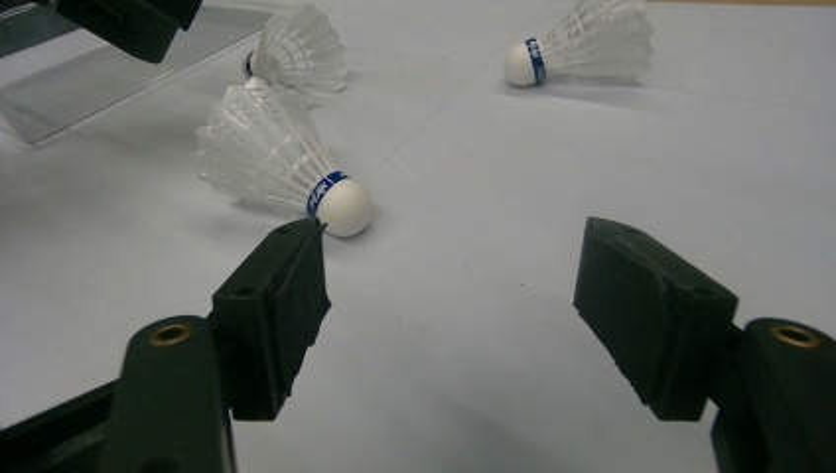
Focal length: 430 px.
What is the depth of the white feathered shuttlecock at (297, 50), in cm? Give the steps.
Physical size ≈ 6.0 cm
Edges: (263, 33), (346, 74)
Size in the image = √((346 − 263)² + (74 − 33)²) = 93 px
Distance = focal length × physical size ÷ size in the image = 430 × 6.0 ÷ 93 = 27.7 cm
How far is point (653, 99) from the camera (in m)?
0.251
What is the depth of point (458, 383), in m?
0.141
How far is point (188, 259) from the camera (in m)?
0.199
